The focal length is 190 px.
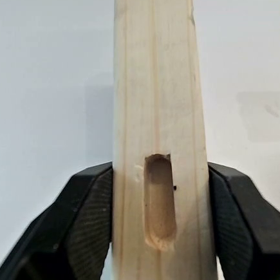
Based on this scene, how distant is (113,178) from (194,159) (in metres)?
0.04

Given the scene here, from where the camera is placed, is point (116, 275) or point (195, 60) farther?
point (195, 60)

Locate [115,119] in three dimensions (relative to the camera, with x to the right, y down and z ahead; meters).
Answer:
(-0.011, -0.009, 0.093)

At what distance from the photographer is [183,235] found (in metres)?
0.07

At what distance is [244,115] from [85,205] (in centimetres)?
13.7

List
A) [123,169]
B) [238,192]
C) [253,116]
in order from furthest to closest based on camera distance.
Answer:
[253,116] → [123,169] → [238,192]

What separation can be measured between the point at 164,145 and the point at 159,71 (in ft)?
0.12

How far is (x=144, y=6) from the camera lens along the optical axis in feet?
0.36

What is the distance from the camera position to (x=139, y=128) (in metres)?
0.09

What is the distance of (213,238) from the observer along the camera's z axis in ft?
0.23

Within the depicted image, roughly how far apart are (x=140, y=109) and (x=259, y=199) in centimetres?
6.0

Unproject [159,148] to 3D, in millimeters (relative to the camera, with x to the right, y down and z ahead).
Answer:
(8, 4, 83)

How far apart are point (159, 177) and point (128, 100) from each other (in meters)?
0.04

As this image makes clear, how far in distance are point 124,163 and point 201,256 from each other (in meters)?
0.05

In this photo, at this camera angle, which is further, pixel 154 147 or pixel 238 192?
pixel 154 147

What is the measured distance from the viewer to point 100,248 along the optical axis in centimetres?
7.0

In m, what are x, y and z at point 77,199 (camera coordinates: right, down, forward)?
(-0.020, 0.019, 0.062)

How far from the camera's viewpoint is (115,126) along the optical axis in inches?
3.60

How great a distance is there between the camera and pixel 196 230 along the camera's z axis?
7.0 cm

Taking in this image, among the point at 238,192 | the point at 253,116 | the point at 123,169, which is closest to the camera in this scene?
the point at 238,192

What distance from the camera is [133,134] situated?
8.8 centimetres

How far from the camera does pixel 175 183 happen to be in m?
0.08
